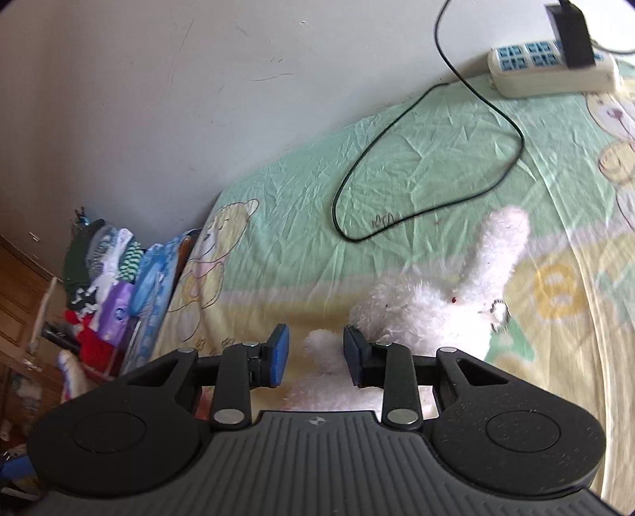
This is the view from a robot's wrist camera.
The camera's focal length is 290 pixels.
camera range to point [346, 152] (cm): 37
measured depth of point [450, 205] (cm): 23
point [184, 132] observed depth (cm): 48
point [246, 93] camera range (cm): 40
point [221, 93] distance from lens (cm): 41
